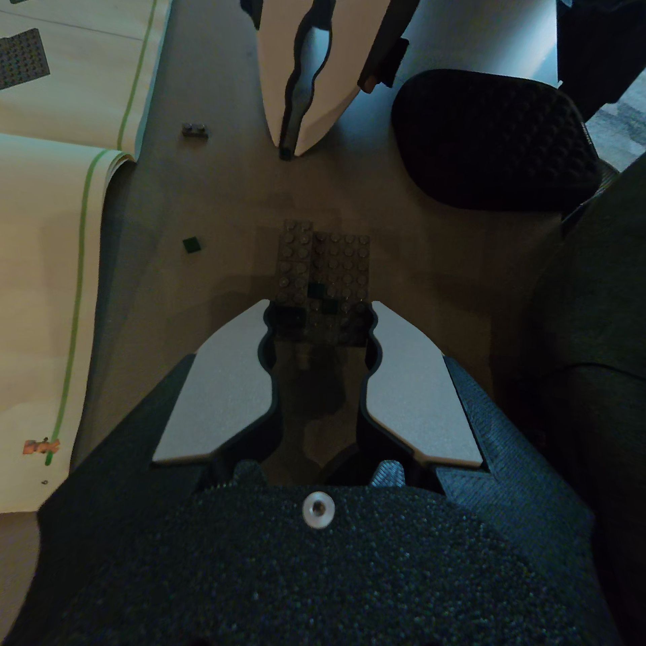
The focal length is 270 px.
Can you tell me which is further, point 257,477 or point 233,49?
point 233,49

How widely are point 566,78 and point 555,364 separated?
1.03m

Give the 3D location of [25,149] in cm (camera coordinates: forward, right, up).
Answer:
(14.0, -15.4, 9.0)

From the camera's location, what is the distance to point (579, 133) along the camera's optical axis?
0.24 metres

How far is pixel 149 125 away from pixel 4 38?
0.10m

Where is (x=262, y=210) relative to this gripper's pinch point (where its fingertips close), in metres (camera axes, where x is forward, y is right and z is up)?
(0.037, -0.039, 0.066)

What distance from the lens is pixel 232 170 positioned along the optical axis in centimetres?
18.4

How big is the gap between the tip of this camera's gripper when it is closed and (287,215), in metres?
0.08

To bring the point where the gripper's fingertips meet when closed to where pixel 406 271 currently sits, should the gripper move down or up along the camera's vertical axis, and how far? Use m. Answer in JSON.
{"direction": "up", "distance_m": 0.027}

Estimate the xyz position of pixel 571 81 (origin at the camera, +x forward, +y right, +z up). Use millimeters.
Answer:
(722, 662, 642)

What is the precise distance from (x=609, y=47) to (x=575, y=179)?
831mm

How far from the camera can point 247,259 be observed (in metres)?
0.17

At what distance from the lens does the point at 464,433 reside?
67 mm

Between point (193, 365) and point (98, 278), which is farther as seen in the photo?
point (98, 278)

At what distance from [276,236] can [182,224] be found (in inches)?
2.25

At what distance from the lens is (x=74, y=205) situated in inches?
5.36

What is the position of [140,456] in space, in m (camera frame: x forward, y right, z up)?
(0.061, -0.041, -0.030)

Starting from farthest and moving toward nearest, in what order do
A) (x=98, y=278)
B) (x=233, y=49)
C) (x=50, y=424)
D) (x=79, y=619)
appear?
1. (x=233, y=49)
2. (x=98, y=278)
3. (x=50, y=424)
4. (x=79, y=619)

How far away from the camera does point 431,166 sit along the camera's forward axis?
0.20m

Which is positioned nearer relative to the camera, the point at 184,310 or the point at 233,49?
the point at 184,310

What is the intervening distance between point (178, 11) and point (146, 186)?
0.526 ft

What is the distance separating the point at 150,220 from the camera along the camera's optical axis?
0.16 metres

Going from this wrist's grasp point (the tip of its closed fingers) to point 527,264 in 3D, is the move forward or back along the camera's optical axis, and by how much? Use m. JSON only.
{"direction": "forward", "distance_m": 0.070}

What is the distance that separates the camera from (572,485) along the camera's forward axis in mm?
142

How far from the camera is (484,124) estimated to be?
21.6 cm

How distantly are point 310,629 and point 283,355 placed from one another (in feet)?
0.42

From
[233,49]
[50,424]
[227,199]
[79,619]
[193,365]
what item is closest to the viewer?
[79,619]
